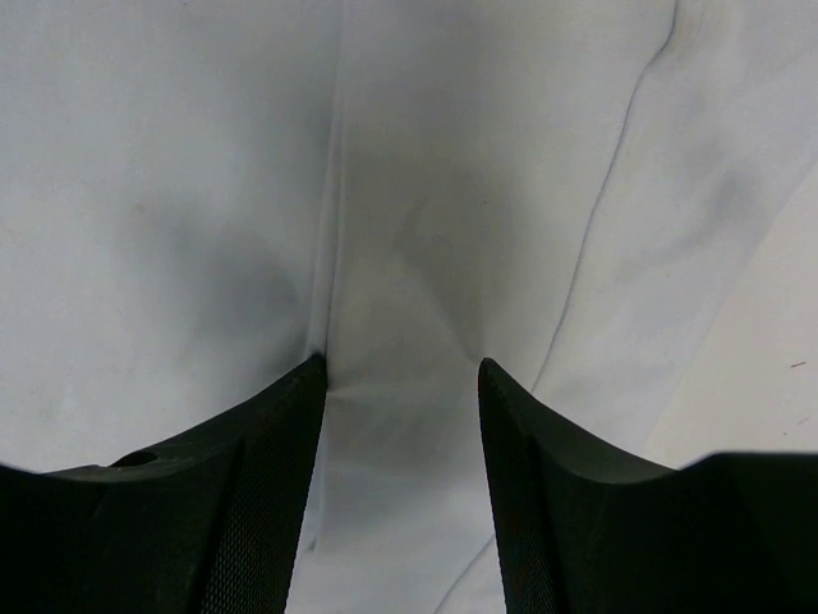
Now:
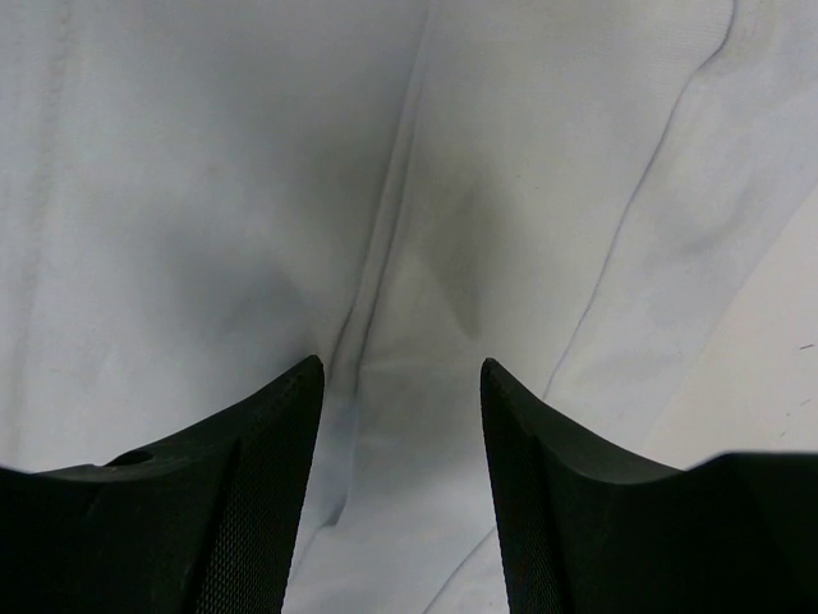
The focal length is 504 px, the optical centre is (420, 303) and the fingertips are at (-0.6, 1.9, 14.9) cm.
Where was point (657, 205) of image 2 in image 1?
[624, 210]
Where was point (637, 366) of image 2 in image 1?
[622, 378]
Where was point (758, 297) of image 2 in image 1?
[749, 303]
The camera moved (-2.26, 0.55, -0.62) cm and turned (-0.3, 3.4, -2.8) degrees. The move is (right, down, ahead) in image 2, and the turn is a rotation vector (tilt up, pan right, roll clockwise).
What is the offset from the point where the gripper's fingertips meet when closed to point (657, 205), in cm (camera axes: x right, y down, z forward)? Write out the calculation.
In image 1: (624, 210)
Lens distortion: small
Without the rotation = (624, 210) rotated by (0.3, -3.4, 2.8) degrees = (594, 218)
Parallax in x = 594 - 657 = -63 px
Pixels from centre = 594 - 420 = 174 px
Depth = (focal length · move right - pixels from centre · move ahead) / parallax = (504 · (-2.26) - 174 · (-0.62)) / (-63) = (-1139.04 - (-107.88)) / (-63) = -1031.16 / (-63) = 16.4 cm
Right of the camera = (x - centre x) · depth / focal length = (657 - 420) · 16.4 / 504 = 7.7 cm
Down from the camera = (y - centre y) · depth / focal length = (205 - 303) · 16.4 / 504 = -3.2 cm
From the fingertips = (right, down, depth) - fingertips = (7.7, -3.2, 16.4) - (-0.6, 1.9, 14.9) = (8.3, -5.1, 1.5) cm
Between the fingers? no
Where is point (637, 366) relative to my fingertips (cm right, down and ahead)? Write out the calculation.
In image 1: (622, 378)
Lens distortion: small
Without the rotation = (622, 378) rotated by (0.3, -3.4, 2.8) degrees = (584, 383)
Parallax in x = 584 - 637 = -53 px
Pixels from centre = 584 - 420 = 164 px
Depth = (focal length · move right - pixels from centre · move ahead) / parallax = (504 · (-2.26) - 164 · (-0.62)) / (-53) = (-1139.04 - (-101.68)) / (-53) = -1037.36 / (-53) = 19.6 cm
Right of the camera = (x - centre x) · depth / focal length = (637 - 420) · 19.6 / 504 = 8.4 cm
Down from the camera = (y - centre y) · depth / focal length = (366 - 303) · 19.6 / 504 = 2.5 cm
From the fingertips = (right, down, depth) - fingertips = (8.4, 2.5, 19.6) - (-0.6, 1.9, 14.9) = (9.0, 0.6, 4.7) cm
Between the fingers? no
